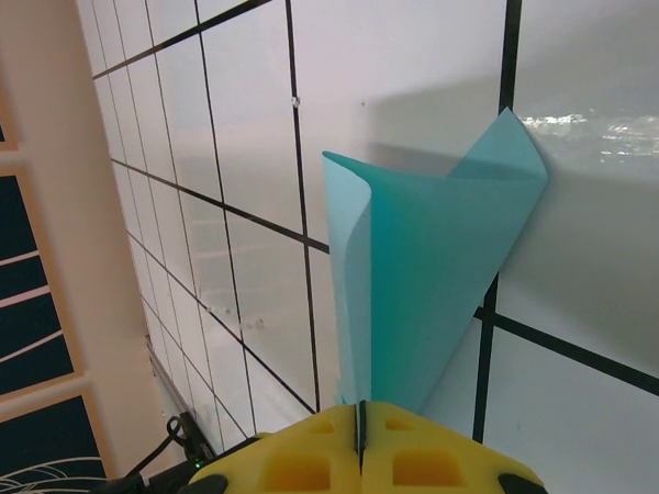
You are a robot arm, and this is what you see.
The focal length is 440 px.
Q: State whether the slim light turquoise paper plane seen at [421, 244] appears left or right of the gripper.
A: Right.
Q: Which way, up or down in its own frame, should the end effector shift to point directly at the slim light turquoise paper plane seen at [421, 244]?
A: Up.
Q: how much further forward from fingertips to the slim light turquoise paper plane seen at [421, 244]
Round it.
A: 4cm.
